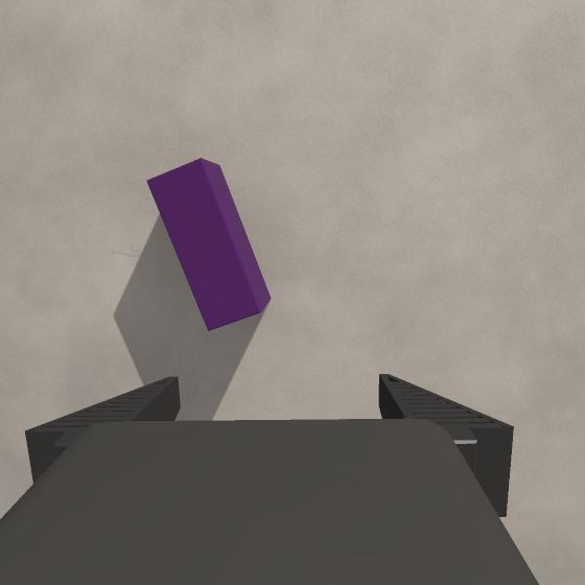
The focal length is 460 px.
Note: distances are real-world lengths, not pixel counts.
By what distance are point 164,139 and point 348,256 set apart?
3.68 inches

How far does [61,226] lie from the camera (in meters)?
0.209

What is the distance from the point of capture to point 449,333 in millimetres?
202

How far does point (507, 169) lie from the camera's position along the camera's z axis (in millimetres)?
188

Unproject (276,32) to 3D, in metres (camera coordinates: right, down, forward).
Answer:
(-0.007, -0.105, 0.186)

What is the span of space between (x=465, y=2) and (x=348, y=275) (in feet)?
0.377

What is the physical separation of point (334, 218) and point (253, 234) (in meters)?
0.036

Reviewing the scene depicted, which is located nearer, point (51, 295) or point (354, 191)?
point (354, 191)

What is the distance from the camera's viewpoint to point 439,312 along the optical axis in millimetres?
201

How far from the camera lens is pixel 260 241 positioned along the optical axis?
0.663 ft

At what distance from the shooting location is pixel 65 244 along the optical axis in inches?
8.28

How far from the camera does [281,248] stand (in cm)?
20.2

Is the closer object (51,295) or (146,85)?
(146,85)

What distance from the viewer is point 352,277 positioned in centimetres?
20.1

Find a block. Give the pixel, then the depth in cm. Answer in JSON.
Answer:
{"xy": [210, 242], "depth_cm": 17.4}

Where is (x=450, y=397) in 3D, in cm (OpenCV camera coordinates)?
(7.1, 4.7, 20.7)

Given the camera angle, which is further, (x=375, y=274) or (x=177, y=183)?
(x=375, y=274)

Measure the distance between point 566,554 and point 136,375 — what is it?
0.715 feet
